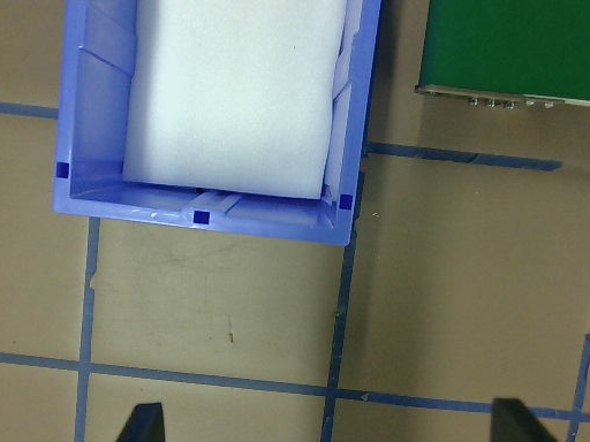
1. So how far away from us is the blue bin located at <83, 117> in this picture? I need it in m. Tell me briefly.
In camera coordinates, the blue bin located at <83, 117> has a depth of 0.37 metres.
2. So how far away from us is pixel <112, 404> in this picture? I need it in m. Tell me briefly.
In camera coordinates, pixel <112, 404> has a depth of 0.52 metres.
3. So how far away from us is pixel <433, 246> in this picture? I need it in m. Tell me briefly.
In camera coordinates, pixel <433, 246> has a depth of 0.50 metres.
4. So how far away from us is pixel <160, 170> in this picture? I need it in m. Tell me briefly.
In camera coordinates, pixel <160, 170> has a depth of 0.46 metres.
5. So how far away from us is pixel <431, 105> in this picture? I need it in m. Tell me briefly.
In camera coordinates, pixel <431, 105> has a depth of 0.49 metres.
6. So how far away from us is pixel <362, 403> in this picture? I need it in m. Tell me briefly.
In camera coordinates, pixel <362, 403> has a depth of 0.52 metres.
